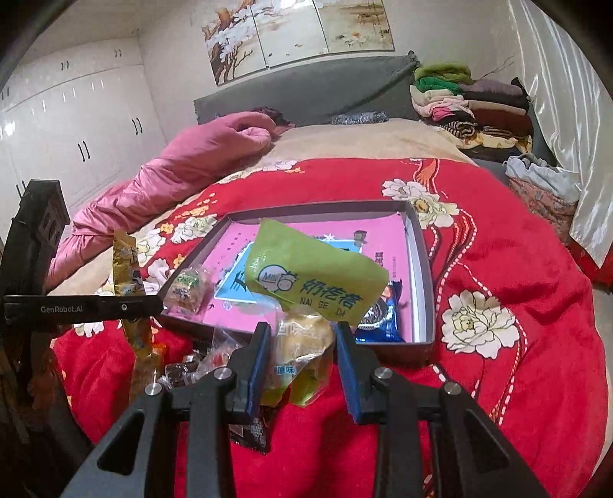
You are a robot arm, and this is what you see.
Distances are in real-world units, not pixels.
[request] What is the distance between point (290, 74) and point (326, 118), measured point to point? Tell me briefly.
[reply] Close to 575 millimetres.
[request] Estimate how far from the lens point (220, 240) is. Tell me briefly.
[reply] It's roughly 373 millimetres from the lens.
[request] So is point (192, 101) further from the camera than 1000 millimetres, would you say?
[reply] yes
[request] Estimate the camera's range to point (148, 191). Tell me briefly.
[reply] 643 millimetres.
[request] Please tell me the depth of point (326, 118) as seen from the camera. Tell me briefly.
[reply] Depth: 1692 millimetres.
